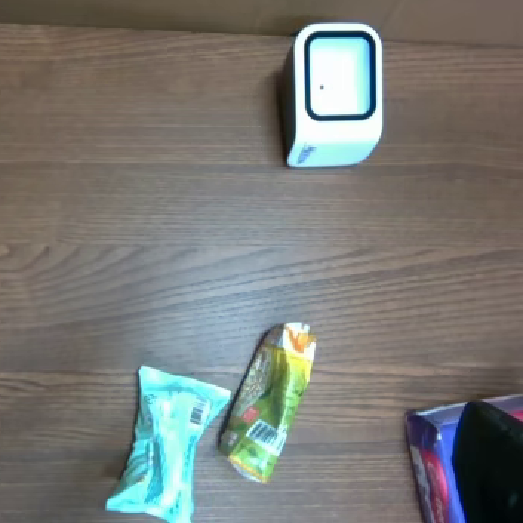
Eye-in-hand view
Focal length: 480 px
1. If the photo were cut vertically halfway between the teal packet near column 182, row 402 and the purple-red packet near column 430, row 424, would the purple-red packet near column 430, row 424 be on the right or left piece?
right
2. For a loop over y counting up from 0 in top-left-origin pixel coordinates, which is reached first, the purple-red packet near column 430, row 424 or the white barcode scanner near column 331, row 85?
the white barcode scanner
3. To increase the gap between the white barcode scanner near column 331, row 85 and the teal packet near column 182, row 402 by moving only the white barcode scanner near column 331, row 85, do I sweep it left or right in the image?
right
4. Were the photo printed and hung upside down on a wall, which of the green snack packet near column 258, row 427 or the white barcode scanner near column 331, row 85 would be seen nearer the floor?
the white barcode scanner
5. Reading this photo left to right like a line of text, which comes first, the purple-red packet near column 430, row 424 or the white barcode scanner near column 331, row 85?
the white barcode scanner
